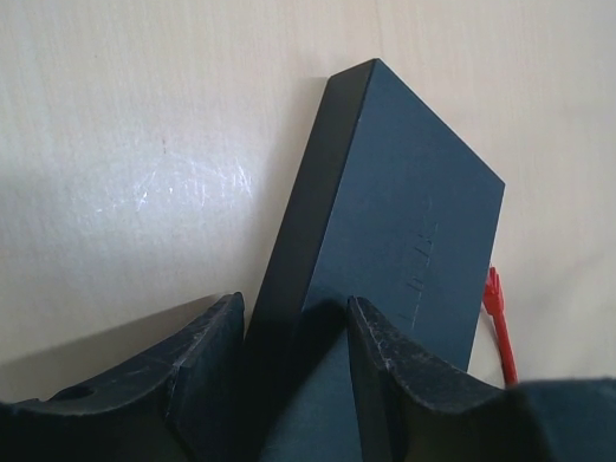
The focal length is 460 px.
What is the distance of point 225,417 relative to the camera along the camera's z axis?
113mm

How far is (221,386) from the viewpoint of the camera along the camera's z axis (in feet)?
0.360

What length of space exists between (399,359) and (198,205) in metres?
0.083

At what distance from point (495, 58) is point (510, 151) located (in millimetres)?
53

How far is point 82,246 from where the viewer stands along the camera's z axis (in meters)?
0.122

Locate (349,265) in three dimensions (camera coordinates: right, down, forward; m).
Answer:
(0.013, 0.011, 0.149)

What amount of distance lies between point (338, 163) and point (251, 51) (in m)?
0.049

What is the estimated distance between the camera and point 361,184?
15.4cm

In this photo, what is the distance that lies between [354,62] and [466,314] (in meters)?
0.114

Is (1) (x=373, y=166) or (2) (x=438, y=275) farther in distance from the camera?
(2) (x=438, y=275)

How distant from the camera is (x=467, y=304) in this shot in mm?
193

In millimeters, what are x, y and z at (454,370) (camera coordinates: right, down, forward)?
(27, 26, 84)

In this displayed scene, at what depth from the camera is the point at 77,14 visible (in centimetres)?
12.4

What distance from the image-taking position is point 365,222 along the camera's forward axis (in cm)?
15.5

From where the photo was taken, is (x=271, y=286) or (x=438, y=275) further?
(x=438, y=275)

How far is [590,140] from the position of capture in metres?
0.356

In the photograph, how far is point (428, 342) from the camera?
17.6cm

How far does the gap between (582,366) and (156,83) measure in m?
0.352

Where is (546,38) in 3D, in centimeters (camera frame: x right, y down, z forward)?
(15.9, -12.8, 30.9)

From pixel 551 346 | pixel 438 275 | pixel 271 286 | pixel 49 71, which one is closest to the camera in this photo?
pixel 49 71

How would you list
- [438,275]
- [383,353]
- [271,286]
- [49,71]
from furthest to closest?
[438,275] → [271,286] → [49,71] → [383,353]

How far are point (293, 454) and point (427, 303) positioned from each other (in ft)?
0.251

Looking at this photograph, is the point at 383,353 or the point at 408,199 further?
the point at 408,199
